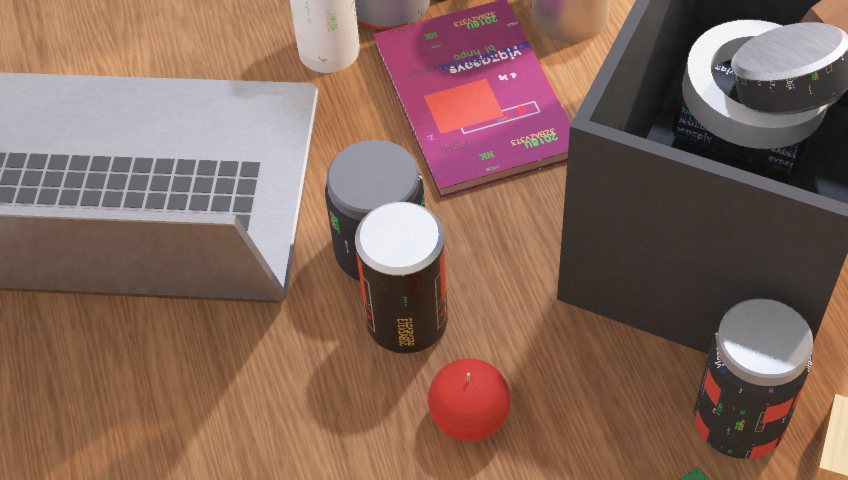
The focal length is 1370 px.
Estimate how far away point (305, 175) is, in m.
1.19
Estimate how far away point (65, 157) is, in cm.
120.4
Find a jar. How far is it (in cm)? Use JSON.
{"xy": [753, 378], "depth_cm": 93.1}
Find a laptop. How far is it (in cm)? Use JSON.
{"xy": [152, 169], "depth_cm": 119.4}
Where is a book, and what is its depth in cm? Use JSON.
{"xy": [475, 97], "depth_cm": 122.5}
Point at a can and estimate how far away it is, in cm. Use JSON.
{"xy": [403, 276], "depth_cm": 99.5}
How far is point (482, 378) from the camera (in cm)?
101.1
